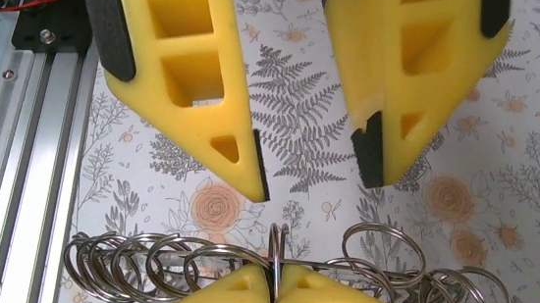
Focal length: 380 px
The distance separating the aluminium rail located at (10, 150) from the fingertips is 322 millimeters.
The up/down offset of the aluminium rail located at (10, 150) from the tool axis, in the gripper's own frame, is 74 millimeters down.
